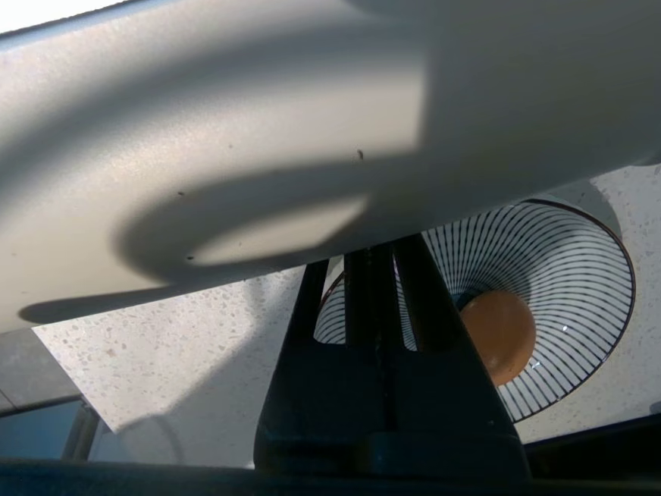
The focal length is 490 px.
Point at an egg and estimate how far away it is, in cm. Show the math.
Pixel: (498, 318)
Edges: (484, 292), (522, 368)
Span in pixels = √((522 − 484)² + (368 − 292)²) = 85 px
Physical span ≈ 4.4 cm
Distance = focal length × physical span / span in pixels = 490 × 4.4 / 85 = 25.4 cm
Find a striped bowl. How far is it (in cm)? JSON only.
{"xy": [535, 250], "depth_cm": 25.1}
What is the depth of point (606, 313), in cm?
27.1
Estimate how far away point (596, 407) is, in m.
0.364
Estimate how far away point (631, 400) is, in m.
0.361
